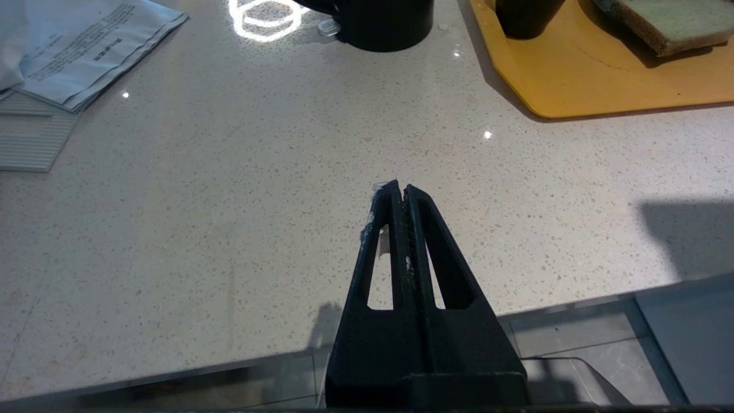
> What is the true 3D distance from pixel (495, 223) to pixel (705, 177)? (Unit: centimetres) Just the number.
23.4
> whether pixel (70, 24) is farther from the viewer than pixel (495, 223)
Yes
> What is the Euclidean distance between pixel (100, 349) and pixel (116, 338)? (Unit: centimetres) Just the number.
1.4
